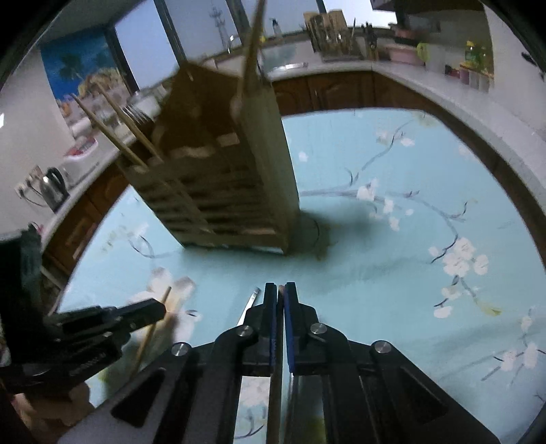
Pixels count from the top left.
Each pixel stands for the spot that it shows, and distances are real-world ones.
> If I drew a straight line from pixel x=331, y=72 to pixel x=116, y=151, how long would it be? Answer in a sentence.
The Euclidean distance from pixel x=331, y=72 to pixel x=116, y=151 measures 128.9 cm.
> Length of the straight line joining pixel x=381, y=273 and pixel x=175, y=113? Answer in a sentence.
The vector from pixel x=381, y=273 to pixel x=175, y=113 has a length of 24.2 cm.
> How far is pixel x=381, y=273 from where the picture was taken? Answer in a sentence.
Pixel x=381, y=273 appears at a camera distance of 15.7 cm.
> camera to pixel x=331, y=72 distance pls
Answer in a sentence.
Pixel x=331, y=72 lies at roughly 82.3 cm from the camera.
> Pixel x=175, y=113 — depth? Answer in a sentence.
The range from the camera to pixel x=175, y=113 is 16.8 cm.
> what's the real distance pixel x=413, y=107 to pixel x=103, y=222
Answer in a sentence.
distance from pixel x=413, y=107 to pixel x=103, y=222 is roughly 93.9 cm
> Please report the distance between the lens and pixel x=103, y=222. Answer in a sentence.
Pixel x=103, y=222 has a depth from the camera of 37.7 cm.
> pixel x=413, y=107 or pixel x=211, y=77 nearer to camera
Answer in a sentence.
From the camera's viewpoint, the closer of pixel x=413, y=107 and pixel x=211, y=77 is pixel x=211, y=77.
